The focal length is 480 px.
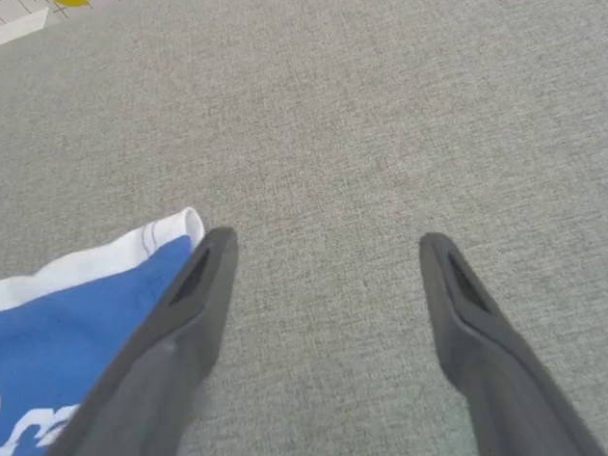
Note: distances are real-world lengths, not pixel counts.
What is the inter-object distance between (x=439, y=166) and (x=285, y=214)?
2.24 inches

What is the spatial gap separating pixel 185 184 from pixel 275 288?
62 mm

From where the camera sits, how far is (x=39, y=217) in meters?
0.20

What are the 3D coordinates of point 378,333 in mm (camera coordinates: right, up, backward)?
(22, -31, -144)

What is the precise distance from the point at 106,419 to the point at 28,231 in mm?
167

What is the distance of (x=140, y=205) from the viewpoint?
193 mm

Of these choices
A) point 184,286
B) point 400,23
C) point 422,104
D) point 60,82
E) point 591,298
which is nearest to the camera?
point 184,286

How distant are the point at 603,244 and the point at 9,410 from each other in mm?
191

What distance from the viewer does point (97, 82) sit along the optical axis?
24.8cm

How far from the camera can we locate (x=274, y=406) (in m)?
0.14

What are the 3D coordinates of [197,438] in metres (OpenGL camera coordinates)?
(-0.031, -0.062, -0.144)

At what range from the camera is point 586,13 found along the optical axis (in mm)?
183

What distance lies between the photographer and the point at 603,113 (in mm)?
159

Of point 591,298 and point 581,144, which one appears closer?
point 591,298

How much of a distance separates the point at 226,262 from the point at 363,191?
0.08 m

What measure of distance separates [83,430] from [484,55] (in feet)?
0.60

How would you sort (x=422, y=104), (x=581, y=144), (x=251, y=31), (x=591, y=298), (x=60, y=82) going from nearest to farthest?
(x=591, y=298)
(x=581, y=144)
(x=422, y=104)
(x=251, y=31)
(x=60, y=82)

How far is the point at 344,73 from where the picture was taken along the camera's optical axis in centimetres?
20.0

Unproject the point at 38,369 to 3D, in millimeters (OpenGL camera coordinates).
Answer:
(-88, -47, -161)

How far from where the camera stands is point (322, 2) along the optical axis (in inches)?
9.14

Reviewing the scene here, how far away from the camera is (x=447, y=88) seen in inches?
7.14

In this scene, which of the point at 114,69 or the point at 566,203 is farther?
the point at 114,69

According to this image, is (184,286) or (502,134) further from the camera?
(502,134)
